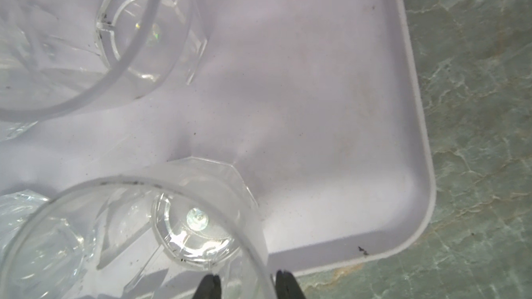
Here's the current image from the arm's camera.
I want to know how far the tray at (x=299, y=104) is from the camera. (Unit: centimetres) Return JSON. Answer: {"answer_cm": 15.4}
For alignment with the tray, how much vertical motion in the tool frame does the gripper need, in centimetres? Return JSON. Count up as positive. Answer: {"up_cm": 3.2}
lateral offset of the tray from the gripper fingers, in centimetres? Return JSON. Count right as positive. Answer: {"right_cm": 3.2}
